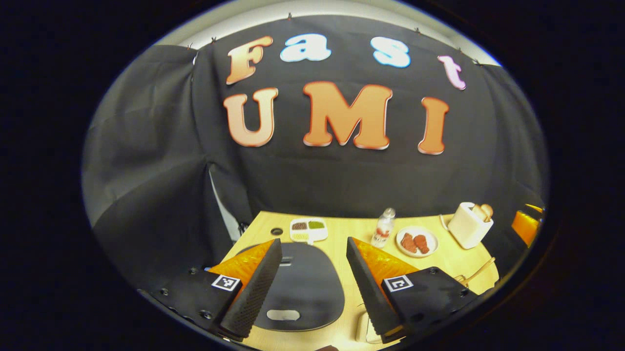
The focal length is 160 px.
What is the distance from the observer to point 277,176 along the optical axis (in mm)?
756

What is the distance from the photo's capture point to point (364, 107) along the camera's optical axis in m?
0.522

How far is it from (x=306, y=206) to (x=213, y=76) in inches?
40.38

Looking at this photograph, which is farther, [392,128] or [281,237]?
[281,237]

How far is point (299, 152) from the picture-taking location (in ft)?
2.210

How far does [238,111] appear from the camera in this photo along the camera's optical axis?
2.110 ft

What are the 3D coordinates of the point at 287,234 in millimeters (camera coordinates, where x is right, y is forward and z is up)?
(-109, 626, -284)

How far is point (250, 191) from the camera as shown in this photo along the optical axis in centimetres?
89.0

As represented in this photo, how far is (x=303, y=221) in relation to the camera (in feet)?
2.327

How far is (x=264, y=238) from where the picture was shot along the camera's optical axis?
596mm

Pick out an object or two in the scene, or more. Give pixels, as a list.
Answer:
- rounded dark rice cooker (301, 287)

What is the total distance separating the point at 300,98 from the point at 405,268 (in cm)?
66.5

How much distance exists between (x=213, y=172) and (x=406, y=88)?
113.3 cm

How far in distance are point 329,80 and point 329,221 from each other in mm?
711

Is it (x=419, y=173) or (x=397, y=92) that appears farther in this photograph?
(x=419, y=173)

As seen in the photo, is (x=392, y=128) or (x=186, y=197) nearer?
(x=392, y=128)

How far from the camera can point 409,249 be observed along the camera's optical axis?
0.454 m

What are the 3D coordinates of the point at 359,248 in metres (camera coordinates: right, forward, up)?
(0.041, 0.121, -0.072)
